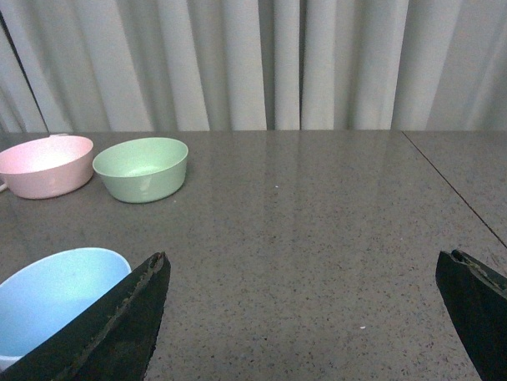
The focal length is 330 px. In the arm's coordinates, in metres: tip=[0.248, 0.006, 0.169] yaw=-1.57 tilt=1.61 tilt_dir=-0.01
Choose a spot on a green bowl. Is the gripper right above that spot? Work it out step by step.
Green bowl: at (156, 176)
Spot straight below the gripper: below the picture
Gap right in the picture ≈ -0.139 m
Gap up in the picture ≈ 0.266 m
Picture right, in the arm's axes = (cos(yaw), sin(yaw)) = (cos(-1.57), sin(-1.57)) = (0.001, -1.000)
Picture up, in the arm's axes = (-sin(yaw), cos(yaw)) = (1.000, 0.001)
Move = gap right * picture right + gap up * picture up = -0.139 * (0.001, -1.000) + 0.266 * (1.000, 0.001) = (0.266, 0.139) m
Goal = tip + move = (0.248, 0.006) + (0.266, 0.139) = (0.514, 0.145) m
Length of the move = sqrt(0.266^2 + 0.139^2) = 0.300 m
Lined up (within 0.02 m)? 0.300 >= 0.02, so no
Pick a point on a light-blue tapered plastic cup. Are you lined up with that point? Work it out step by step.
Light-blue tapered plastic cup: at (42, 297)
Spot straight below the gripper: below the picture
Gap right in the picture ≈ -0.156 m
Gap up in the picture ≈ 0.075 m
Picture right, in the arm's axes = (cos(yaw), sin(yaw)) = (cos(-1.57), sin(-1.57)) = (0.001, -1.000)
Picture up, in the arm's axes = (-sin(yaw), cos(yaw)) = (1.000, 0.001)
Move = gap right * picture right + gap up * picture up = -0.156 * (0.001, -1.000) + 0.075 * (1.000, 0.001) = (0.075, 0.156) m
Goal = tip + move = (0.248, 0.006) + (0.075, 0.156) = (0.323, 0.162) m
Length of the move = sqrt(0.075^2 + 0.156^2) = 0.173 m
Lined up (within 0.02 m)? 0.173 >= 0.02, so no
